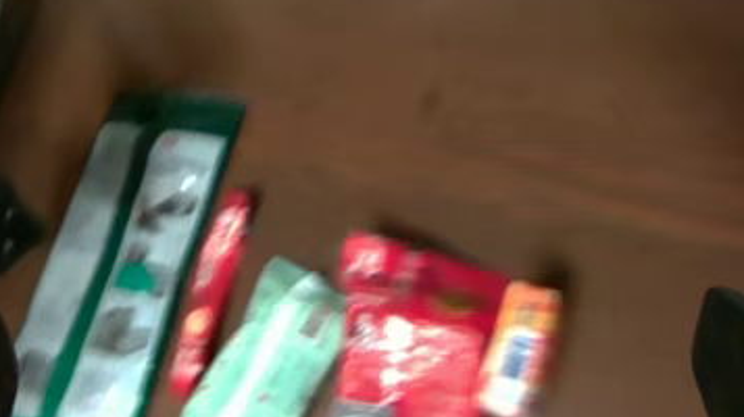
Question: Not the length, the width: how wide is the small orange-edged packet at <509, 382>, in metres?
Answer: 0.032 metres.

